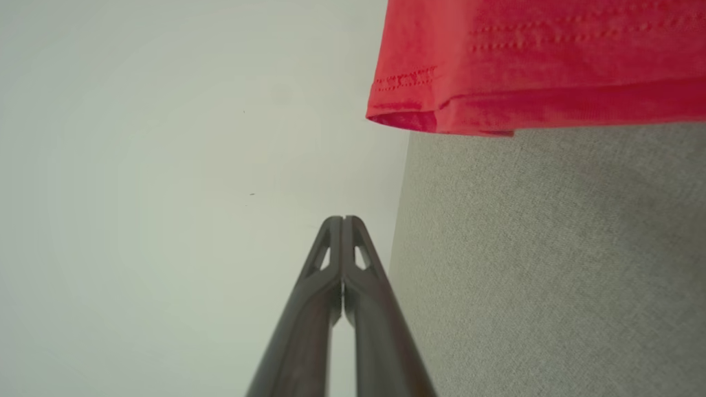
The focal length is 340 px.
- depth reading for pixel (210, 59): 505 millimetres.
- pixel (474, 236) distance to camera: 252 millimetres.
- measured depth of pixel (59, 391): 706 millimetres.
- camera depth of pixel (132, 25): 461 millimetres.
